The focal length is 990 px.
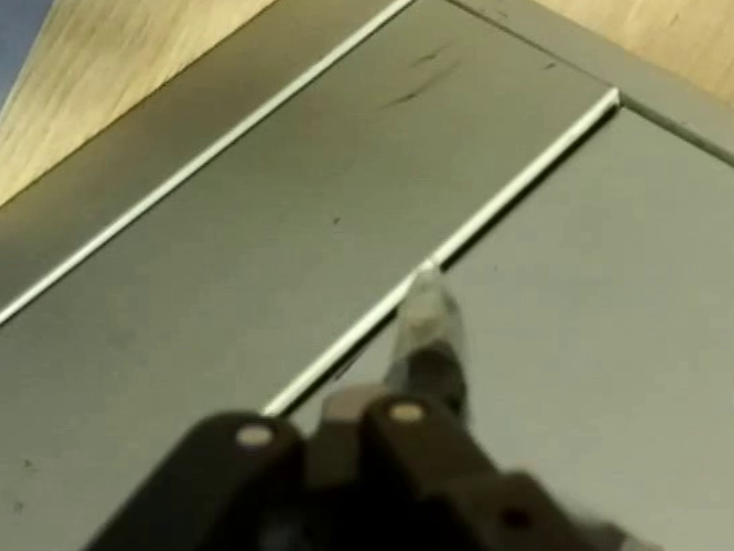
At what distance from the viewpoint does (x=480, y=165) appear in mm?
301

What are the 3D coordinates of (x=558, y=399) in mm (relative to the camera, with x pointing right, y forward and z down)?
(50, 253, 32)

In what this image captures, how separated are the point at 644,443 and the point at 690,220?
0.071 metres

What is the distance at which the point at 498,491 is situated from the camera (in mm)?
100

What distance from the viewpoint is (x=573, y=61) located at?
1.042 ft

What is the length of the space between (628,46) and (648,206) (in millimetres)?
305

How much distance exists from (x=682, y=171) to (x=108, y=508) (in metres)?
0.185

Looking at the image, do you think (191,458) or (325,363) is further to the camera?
(325,363)

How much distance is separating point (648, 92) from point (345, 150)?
0.096m

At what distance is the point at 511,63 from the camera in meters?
0.323

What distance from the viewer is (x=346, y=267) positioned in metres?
0.288

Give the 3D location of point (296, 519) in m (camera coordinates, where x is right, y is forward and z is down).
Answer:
(-0.008, 0.115, 0.028)

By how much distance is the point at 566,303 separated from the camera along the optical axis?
0.269 meters

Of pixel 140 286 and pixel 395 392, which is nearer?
pixel 395 392

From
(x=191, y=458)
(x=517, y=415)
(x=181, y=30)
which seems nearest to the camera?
(x=191, y=458)

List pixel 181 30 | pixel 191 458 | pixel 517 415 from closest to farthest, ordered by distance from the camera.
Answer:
pixel 191 458 → pixel 517 415 → pixel 181 30

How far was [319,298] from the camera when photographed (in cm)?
28.3

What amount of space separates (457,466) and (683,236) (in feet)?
0.606

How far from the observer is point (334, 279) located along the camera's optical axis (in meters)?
0.286

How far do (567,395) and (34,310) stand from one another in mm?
158

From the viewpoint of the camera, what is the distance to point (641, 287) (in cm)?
26.8

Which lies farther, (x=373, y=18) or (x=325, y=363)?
(x=373, y=18)

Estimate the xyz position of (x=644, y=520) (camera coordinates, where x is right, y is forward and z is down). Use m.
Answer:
(0.066, 0.231, 0.058)
